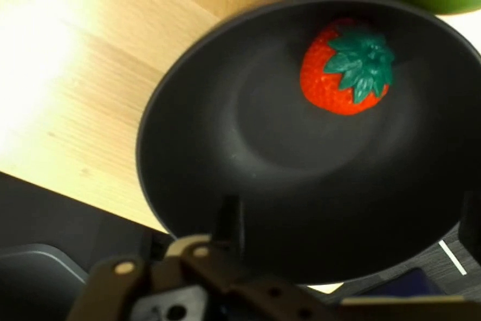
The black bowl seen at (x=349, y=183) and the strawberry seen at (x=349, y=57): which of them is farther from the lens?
black bowl

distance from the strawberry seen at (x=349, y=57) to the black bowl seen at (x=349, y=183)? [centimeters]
9.2

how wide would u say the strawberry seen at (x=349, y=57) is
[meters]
0.045

